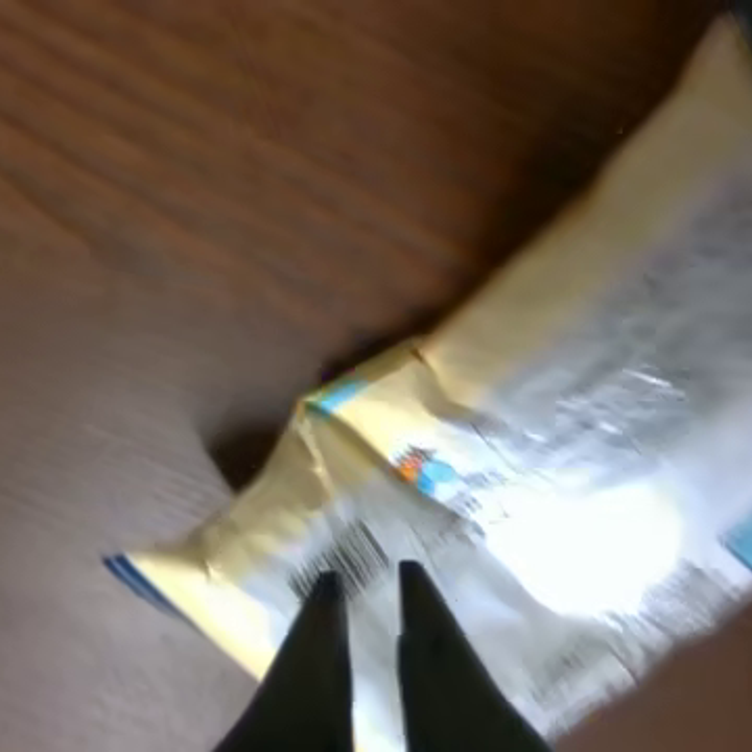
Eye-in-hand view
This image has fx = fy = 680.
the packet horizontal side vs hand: right
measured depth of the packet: 18.0 cm
